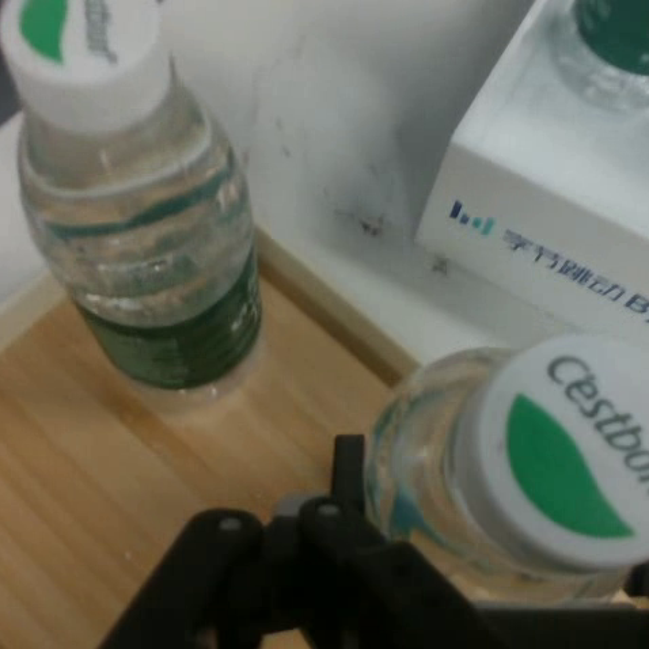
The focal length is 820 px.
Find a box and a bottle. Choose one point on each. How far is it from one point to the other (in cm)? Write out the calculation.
Box: at (625, 223), depth ≈ 28.8 cm
Bottle: at (136, 196), depth ≈ 18.5 cm
Offset in the image plane ≈ 14.5 cm
Depth offset = 28.8 − 18.5 = 10.3 cm
Total distance = √(offset in the image plane² + depth offset²) = √(14.5² + 10.3²) = 17.8 cm
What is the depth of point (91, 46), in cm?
16.0
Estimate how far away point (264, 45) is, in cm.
40.6
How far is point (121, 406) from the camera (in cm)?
32.8
